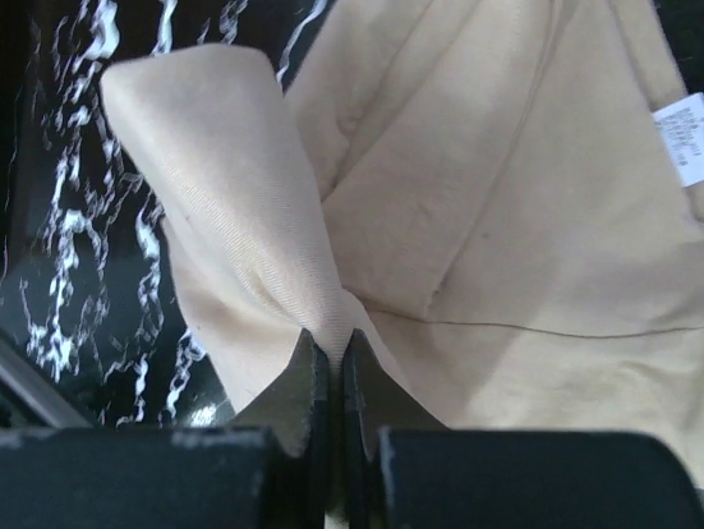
**Give the depth of the white label at (x=695, y=136) relative to the camera. I need it in mm. Roughly is fine. Format: JSON**
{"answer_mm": 191}

**Give the depth of the tan-beige t-shirt at (x=466, y=179) relative to the camera. I need it in mm. Roughly is fine. Format: JSON**
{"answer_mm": 223}

**Give the depth of the surface at (x=564, y=386) relative to the camera. I need it in mm. Roughly is fine. Format: JSON**
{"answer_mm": 218}

